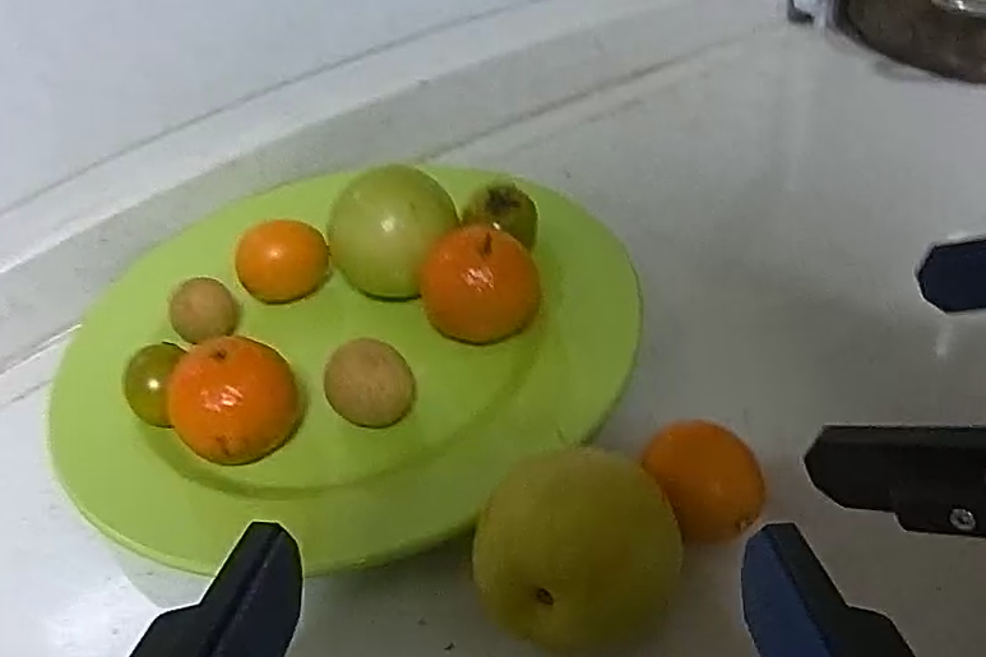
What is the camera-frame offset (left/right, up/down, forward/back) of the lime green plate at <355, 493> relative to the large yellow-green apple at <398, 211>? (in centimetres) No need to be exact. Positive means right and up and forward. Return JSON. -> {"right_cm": 0, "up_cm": -9, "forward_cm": -6}
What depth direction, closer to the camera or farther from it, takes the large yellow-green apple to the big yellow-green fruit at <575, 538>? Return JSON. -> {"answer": "closer"}
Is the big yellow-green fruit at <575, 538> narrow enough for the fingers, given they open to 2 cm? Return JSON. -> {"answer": false}
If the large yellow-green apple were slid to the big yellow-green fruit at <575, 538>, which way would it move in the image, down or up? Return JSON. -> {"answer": "down"}
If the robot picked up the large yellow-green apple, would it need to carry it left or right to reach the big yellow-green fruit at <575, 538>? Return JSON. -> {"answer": "right"}
